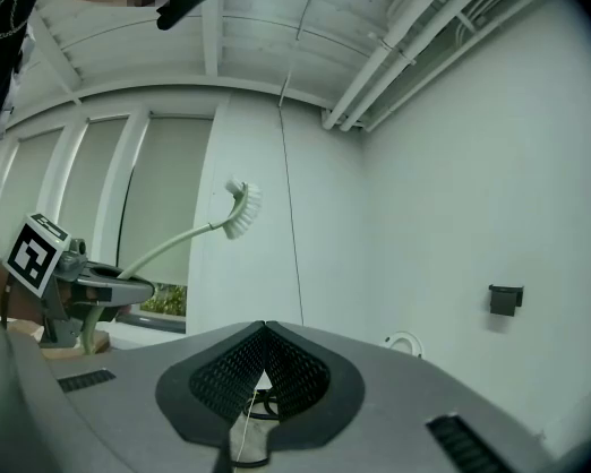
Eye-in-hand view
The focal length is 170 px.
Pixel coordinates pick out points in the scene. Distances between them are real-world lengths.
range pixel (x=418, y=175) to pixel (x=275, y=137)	118.8 cm
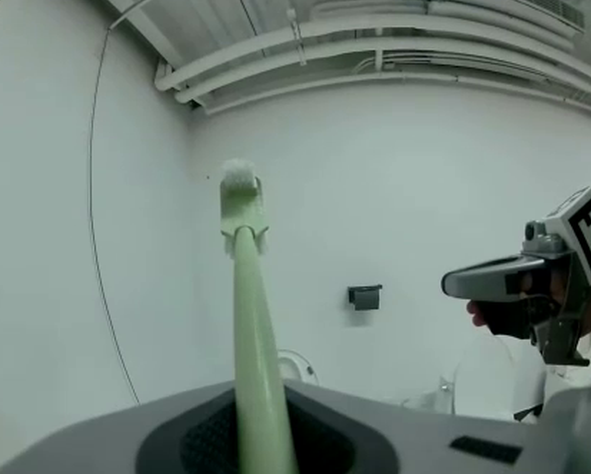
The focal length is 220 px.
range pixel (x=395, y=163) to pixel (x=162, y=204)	141.8 cm
